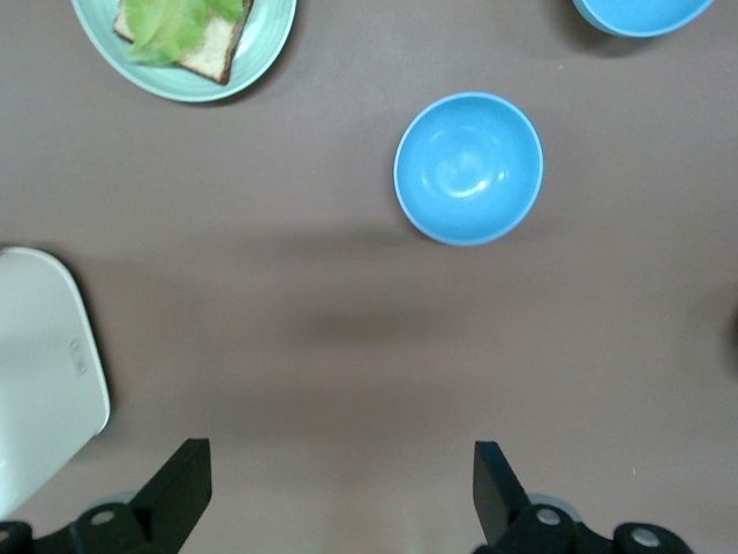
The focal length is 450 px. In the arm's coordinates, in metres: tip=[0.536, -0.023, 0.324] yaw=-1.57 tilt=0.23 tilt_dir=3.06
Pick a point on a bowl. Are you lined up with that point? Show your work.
Bowl: pixel (469, 155)
Spot straight below the gripper: (368, 243)
Gap right in the image ≈ 0.102 m
Gap up in the image ≈ 0.089 m
Image right, in the arm's axes = (cos(yaw), sin(yaw)) = (cos(-1.57), sin(-1.57)) = (0.001, -1.000)
Image up, in the arm's axes = (-sin(yaw), cos(yaw)) = (1.000, 0.001)
Move = gap right × image right + gap up × image up = 0.102 × (0.001, -1.000) + 0.089 × (1.000, 0.001) = (0.089, -0.102) m
Target = tip + move = (0.536, -0.023) + (0.089, -0.102) = (0.625, -0.125) m
Distance to move = √(0.089² + (-0.102)²) = 0.135 m
Lined up (within 0.02 m)? 0.135 ≥ 0.02, so no
